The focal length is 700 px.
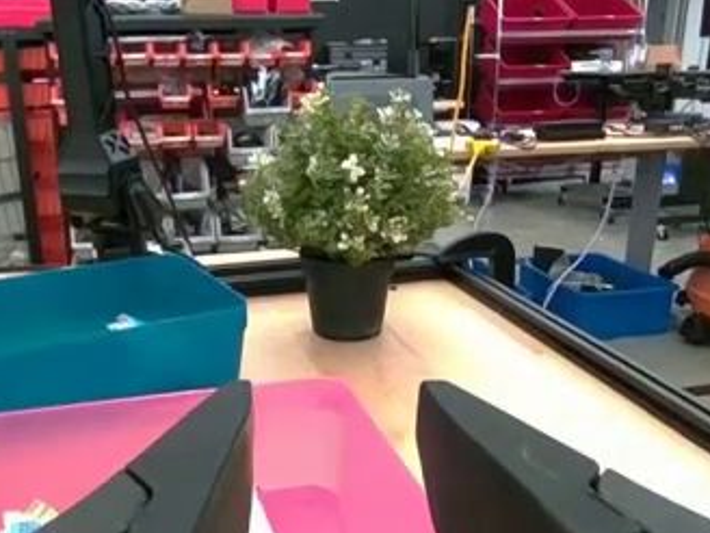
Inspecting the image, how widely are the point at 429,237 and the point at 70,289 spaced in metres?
0.31

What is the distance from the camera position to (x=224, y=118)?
2420 millimetres

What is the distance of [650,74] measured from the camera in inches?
135.61

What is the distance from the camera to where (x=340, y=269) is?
0.61 metres

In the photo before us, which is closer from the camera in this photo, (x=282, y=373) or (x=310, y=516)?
(x=310, y=516)

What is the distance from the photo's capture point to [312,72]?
2610 mm

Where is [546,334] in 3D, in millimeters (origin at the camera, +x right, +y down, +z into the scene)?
(169, 62, 651)

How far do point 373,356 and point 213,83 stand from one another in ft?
6.51

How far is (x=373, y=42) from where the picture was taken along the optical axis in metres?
4.28

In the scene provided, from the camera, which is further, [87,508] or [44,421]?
[44,421]

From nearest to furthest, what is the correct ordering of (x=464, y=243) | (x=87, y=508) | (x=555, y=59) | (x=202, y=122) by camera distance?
(x=87, y=508)
(x=464, y=243)
(x=202, y=122)
(x=555, y=59)

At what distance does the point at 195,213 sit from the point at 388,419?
2.02 metres

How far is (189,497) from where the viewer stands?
6.6 cm

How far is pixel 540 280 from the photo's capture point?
3.13 metres

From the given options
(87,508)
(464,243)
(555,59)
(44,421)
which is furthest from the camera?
(555,59)

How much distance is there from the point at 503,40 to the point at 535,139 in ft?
2.23

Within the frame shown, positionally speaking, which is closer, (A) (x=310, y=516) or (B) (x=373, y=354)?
(A) (x=310, y=516)

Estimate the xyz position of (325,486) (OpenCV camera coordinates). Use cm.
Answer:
(-1.9, 13.2, 41.7)

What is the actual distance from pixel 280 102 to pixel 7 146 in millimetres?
1114

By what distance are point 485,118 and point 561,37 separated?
55.9cm

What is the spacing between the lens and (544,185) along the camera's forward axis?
16.682 feet

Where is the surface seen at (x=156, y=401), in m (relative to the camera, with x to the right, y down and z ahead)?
(-0.114, 0.077, 0.387)

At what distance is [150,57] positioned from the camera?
228.5 centimetres
